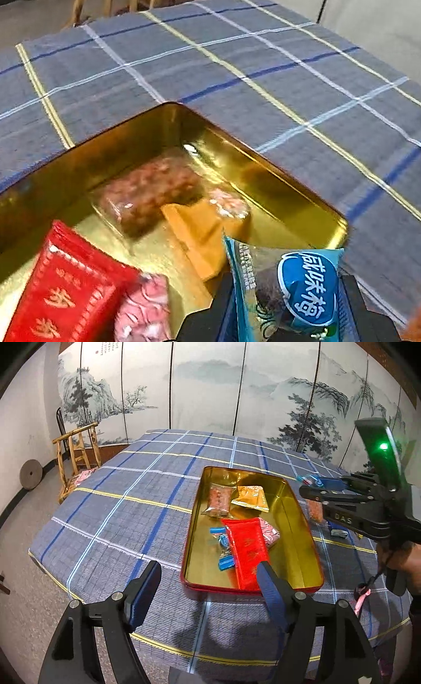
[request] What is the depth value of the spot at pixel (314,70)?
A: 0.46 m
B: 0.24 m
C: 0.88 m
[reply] A
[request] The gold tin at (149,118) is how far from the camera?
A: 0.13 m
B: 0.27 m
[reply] B
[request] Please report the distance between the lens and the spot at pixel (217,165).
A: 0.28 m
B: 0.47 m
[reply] A
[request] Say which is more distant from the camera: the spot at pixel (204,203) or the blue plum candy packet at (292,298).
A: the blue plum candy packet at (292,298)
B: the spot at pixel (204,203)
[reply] B
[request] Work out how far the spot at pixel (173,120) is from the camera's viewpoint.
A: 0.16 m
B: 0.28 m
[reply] B
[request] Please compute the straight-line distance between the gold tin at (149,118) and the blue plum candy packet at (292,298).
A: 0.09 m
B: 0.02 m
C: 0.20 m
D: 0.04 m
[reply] C
